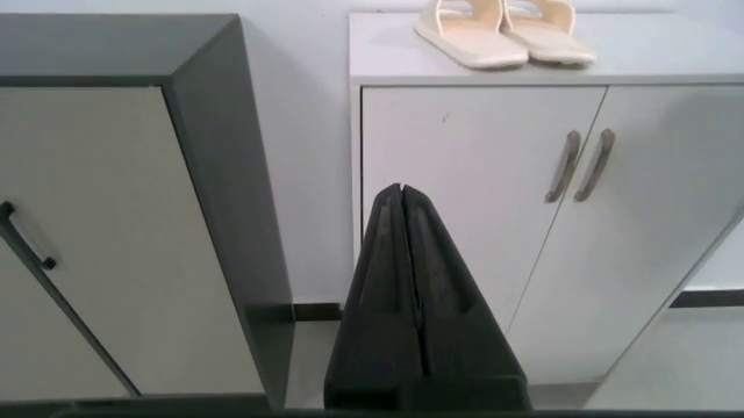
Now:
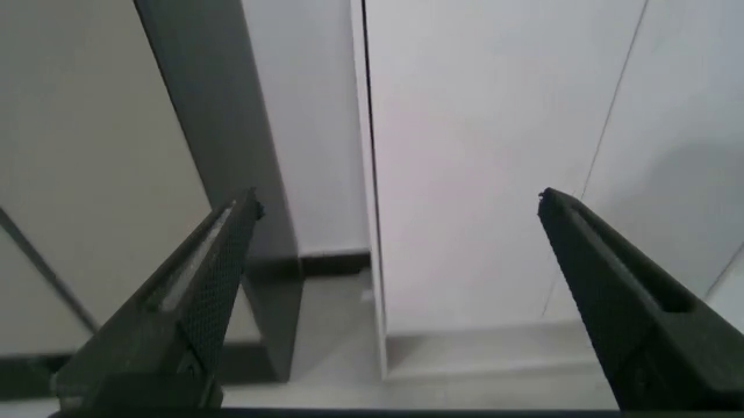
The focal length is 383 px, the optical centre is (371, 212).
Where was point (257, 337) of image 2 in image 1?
[264, 390]
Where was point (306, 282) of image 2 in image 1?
[297, 326]
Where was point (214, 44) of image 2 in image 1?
[245, 177]
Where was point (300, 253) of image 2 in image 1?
[293, 300]
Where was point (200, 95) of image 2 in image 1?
[237, 231]
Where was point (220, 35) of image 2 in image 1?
[248, 163]
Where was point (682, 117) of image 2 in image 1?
[594, 265]
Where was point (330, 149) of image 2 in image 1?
[327, 227]
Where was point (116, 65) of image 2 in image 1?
[185, 234]
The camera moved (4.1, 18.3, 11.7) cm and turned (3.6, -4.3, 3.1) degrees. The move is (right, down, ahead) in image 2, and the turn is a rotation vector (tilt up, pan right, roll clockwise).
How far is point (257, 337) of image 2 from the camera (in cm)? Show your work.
Same point in image 1: (264, 390)
Lens distortion: small
Corrected for the turn = (264, 390) rotated by (-3.6, 4.3, -3.1) degrees = (302, 422)
Parallax in y = 422 - 337 = 85 px
Pixels from centre = 422 - 212 = 210 px
Depth = (focal length × move down - pixels from centre × move ahead) / parallax = (383 × 18.3 - 210 × 11.7) / 85 = (7008.9 - 2457) / 85 = 4551.9 / 85 = 53.6 cm
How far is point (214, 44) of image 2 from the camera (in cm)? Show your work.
Same point in image 1: (245, 177)
Lens distortion: small
Corrected for the turn = (245, 177) rotated by (-3.6, 4.3, -3.1) degrees = (275, 208)
Parallax in y = 208 - 44 = 164 px
Pixels from centre = 208 - 212 = -4 px
Depth = (focal length × move down - pixels from centre × move ahead) / parallax = (383 × 18.3 - (-4) × 11.7) / 164 = (7008.9 - (-46.8)) / 164 = 7055.7 / 164 = 43.0 cm
